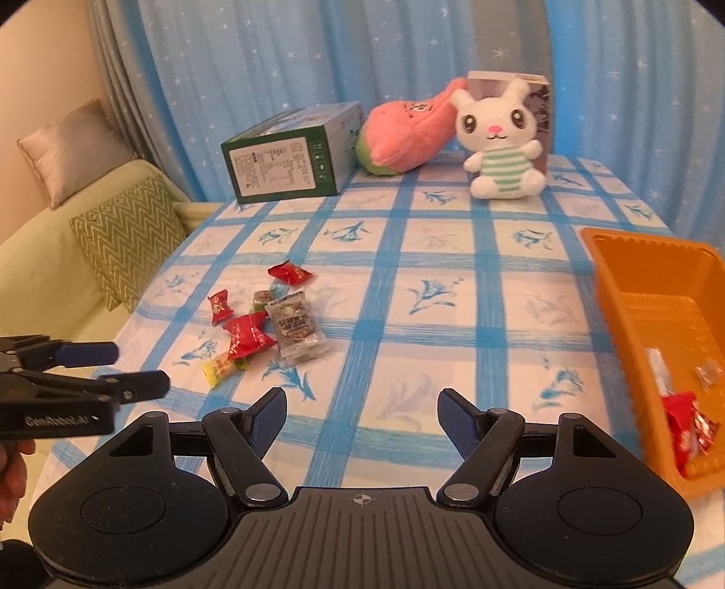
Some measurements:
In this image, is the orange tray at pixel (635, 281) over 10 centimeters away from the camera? Yes.
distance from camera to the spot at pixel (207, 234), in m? 0.531 meters.
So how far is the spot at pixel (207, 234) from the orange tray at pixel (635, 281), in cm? 62.7 centimeters.
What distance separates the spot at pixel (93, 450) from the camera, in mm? 254 millimeters.
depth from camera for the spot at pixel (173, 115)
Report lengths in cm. 101.7 centimeters.
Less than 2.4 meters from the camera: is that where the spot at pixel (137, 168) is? Yes.
